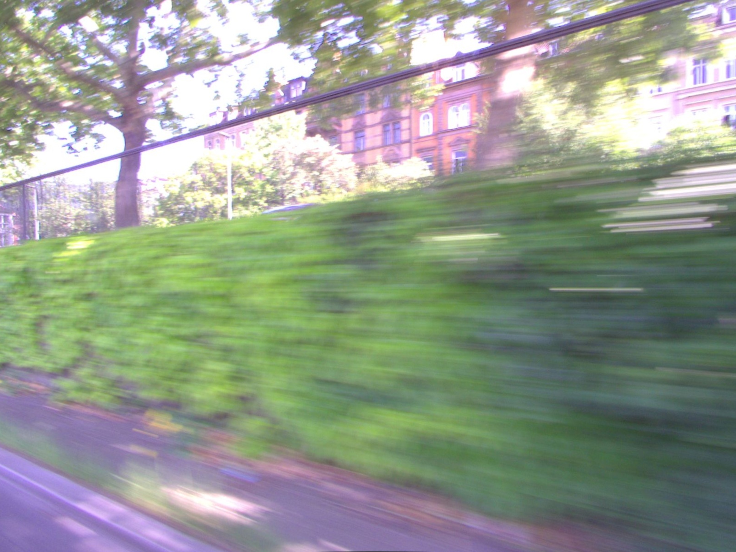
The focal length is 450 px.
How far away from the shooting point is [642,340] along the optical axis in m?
2.26

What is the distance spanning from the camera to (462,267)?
95.0 inches

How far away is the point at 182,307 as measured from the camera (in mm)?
4126

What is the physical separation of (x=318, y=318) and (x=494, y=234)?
4.51 ft

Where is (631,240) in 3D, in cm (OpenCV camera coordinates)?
(120, -16, 206)

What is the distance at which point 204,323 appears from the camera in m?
3.97

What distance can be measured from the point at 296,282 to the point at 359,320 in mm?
625

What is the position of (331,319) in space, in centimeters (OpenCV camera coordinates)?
(-25, 29, 318)

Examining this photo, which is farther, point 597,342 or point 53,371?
point 53,371

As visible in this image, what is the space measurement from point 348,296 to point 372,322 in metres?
0.29

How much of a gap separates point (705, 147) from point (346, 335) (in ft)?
7.75

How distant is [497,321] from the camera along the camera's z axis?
7.39ft

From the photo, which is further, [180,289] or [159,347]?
[159,347]

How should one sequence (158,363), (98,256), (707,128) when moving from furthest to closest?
(98,256), (158,363), (707,128)

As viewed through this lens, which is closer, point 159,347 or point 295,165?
point 295,165

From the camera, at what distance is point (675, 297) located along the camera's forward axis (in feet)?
6.61

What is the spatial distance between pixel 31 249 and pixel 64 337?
130cm

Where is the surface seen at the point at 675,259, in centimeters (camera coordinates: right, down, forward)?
(132, -7, 193)

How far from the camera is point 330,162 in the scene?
3.57 meters

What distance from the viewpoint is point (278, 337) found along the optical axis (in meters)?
3.43

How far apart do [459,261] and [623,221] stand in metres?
0.78

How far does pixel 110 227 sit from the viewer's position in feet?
17.6

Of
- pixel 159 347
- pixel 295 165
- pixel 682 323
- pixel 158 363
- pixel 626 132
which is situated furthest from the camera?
pixel 158 363
